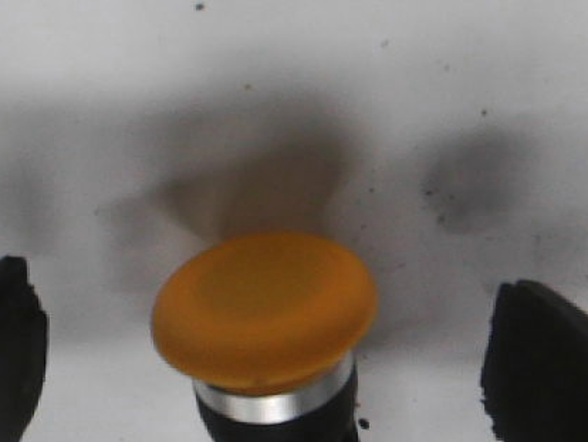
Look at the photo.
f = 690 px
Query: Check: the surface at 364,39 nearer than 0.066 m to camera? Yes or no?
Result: No.
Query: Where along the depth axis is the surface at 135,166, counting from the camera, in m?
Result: 0.122 m, roughly.
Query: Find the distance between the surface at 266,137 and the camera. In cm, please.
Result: Close to 12.1 cm.
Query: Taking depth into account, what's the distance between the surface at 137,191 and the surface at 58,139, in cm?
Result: Approximately 1.6 cm.
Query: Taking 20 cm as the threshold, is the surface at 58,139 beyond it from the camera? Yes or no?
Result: No.
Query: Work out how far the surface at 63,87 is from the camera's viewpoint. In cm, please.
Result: Roughly 11.4 cm from the viewpoint.
